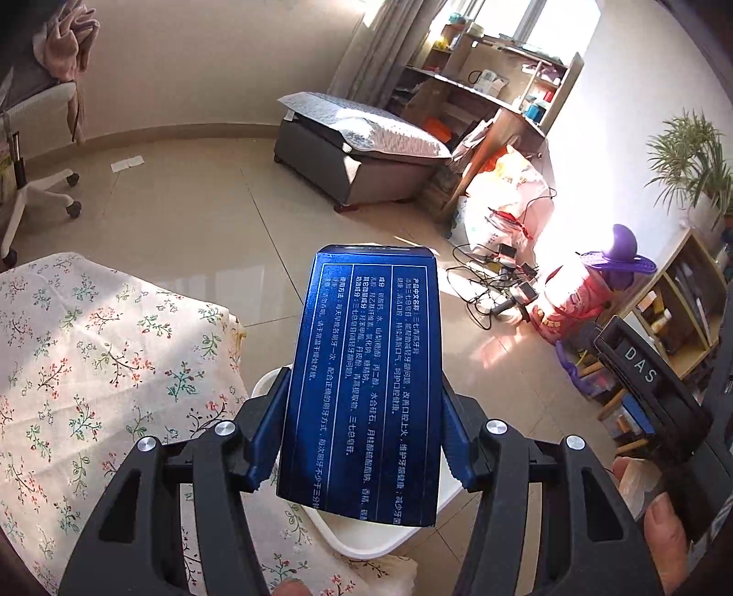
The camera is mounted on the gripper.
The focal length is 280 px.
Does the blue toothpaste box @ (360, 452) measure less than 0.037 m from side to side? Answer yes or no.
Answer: no
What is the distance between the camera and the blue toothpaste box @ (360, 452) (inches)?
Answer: 3.5 in
